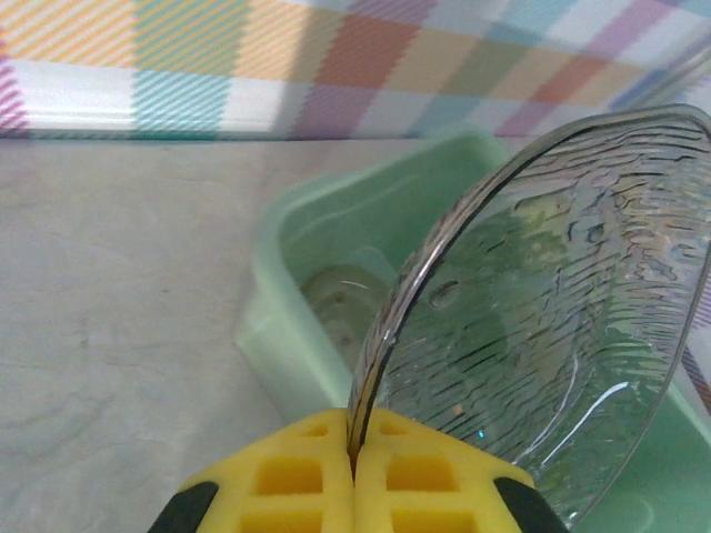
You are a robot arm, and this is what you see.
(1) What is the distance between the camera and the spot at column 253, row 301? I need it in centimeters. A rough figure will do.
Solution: 31 centimetres
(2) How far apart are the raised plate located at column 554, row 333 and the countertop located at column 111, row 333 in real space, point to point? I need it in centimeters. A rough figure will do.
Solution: 35 centimetres
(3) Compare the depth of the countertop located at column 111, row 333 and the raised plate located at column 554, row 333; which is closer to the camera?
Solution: the raised plate
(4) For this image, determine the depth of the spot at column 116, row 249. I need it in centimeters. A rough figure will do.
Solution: 39 centimetres
